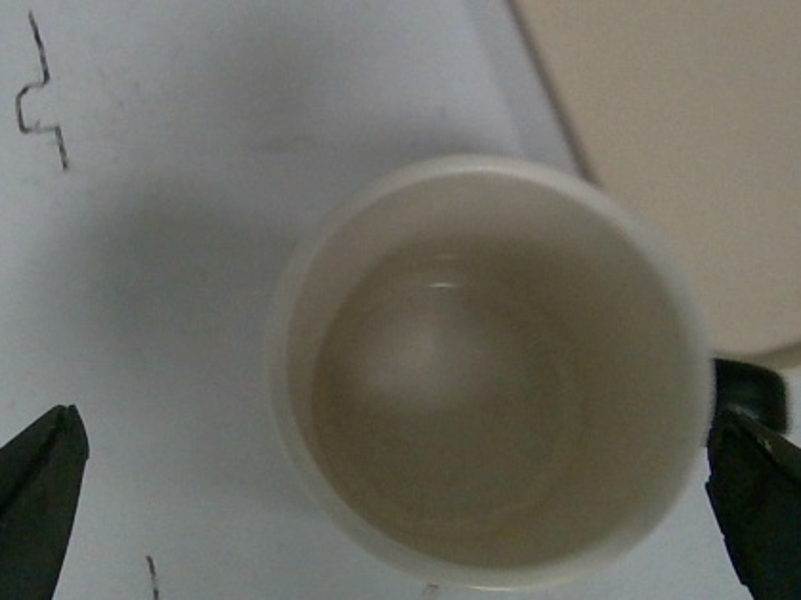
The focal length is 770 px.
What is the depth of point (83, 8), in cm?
29.7
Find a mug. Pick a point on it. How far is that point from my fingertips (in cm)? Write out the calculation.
Where the fingertips would meet: pixel (377, 412), depth ≈ 10.2 cm
Mug: pixel (488, 356), depth ≈ 24.7 cm
Ahead = object depth − fingertip depth = 24.7 − 10.2 = 14.5 cm
Right of the fingertips ≈ 4.9 cm
Down from the fingertips ≈ 1.2 cm
Distance = √(ahead² + right² + down²) = √(14.5² + 4.9² + 1.2²) = 15.4 cm
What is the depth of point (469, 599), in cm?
22.7
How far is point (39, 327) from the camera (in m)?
0.258
